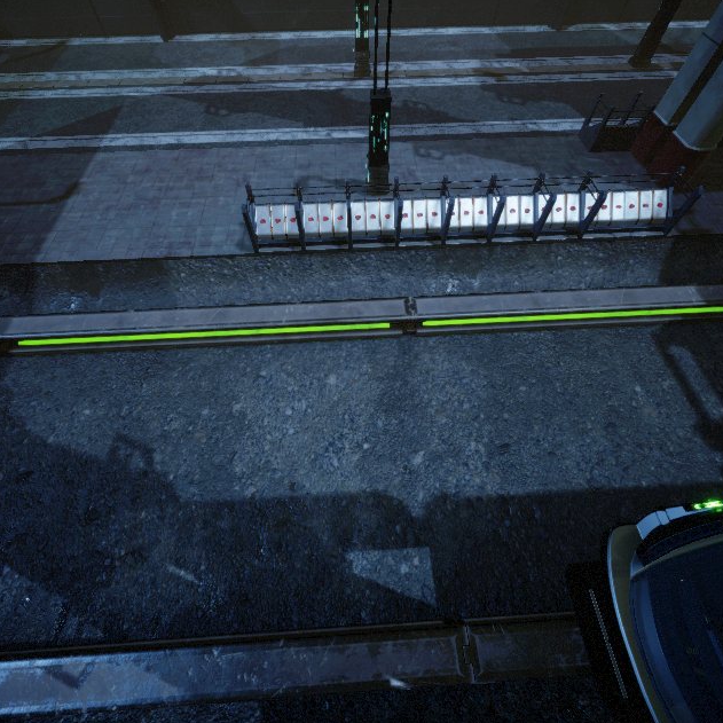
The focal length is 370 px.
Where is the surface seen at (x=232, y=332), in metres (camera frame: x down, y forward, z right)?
(-0.72, 9.15, -3.23)

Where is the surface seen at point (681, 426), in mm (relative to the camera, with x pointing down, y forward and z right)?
(1434, 8064, 7035)

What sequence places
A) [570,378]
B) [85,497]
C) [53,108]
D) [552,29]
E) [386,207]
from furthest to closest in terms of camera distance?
[552,29] → [53,108] → [386,207] → [570,378] → [85,497]

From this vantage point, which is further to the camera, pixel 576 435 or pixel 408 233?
pixel 408 233

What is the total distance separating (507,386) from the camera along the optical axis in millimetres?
8598

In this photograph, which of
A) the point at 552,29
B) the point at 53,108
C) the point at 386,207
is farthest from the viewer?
the point at 552,29

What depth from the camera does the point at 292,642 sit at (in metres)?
5.55

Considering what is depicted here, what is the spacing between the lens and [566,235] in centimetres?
964

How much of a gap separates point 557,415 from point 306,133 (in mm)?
11671

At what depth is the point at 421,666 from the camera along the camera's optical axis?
17.7 feet

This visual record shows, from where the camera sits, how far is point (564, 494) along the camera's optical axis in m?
7.34

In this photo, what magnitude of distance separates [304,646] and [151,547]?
3.46m

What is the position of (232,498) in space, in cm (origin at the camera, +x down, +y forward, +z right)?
(274, 733, -259)

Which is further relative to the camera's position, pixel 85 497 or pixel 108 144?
pixel 108 144

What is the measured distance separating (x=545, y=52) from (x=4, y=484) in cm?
2344

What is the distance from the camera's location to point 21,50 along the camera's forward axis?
16024 mm

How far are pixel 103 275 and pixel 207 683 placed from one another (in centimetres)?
923

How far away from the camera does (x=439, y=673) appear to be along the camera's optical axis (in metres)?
5.36

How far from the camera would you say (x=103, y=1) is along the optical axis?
15898mm

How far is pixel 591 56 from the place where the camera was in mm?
15469

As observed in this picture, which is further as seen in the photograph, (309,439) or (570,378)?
(570,378)

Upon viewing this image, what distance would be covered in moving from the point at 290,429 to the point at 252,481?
1308 millimetres

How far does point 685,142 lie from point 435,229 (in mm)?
7110
